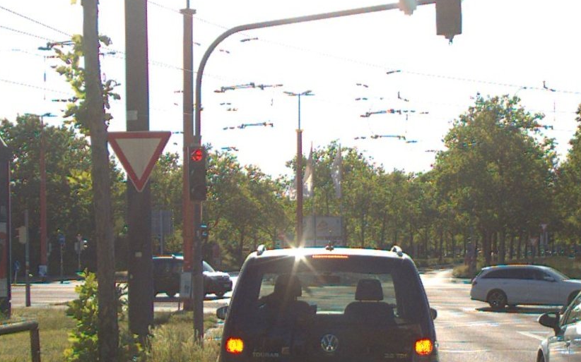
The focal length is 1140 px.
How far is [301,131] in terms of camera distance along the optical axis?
7986 cm

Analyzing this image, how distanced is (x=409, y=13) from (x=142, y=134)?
4836 mm

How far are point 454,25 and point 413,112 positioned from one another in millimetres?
21993

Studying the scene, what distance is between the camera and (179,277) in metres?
40.1

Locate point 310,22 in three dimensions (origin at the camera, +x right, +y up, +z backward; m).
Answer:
(0.32, 2.34, -17.92)

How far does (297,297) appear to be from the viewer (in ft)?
26.3

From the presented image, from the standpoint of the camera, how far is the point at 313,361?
7.98m

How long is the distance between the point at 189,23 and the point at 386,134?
854 cm

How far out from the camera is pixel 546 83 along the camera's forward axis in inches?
1360

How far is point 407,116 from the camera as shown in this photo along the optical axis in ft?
120

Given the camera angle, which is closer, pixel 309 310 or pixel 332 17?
pixel 309 310

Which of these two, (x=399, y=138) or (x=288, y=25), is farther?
(x=399, y=138)

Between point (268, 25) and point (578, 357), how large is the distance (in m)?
9.31

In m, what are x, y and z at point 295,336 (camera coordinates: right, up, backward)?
(0.04, -1.04, -7.95)

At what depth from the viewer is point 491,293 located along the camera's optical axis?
132 ft

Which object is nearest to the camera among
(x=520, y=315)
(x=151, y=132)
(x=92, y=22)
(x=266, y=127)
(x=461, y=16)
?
(x=92, y=22)

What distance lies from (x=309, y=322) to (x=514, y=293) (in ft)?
102

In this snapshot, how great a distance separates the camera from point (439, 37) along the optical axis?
1723 centimetres

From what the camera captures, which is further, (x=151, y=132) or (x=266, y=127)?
(x=266, y=127)

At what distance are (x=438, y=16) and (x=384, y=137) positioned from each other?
19.4m

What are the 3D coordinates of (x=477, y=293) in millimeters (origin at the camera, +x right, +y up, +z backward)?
(6720, -3825, -40573)

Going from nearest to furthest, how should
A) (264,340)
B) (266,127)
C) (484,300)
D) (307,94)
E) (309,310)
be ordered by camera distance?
(264,340) < (309,310) < (266,127) < (484,300) < (307,94)

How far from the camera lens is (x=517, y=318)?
3307 cm
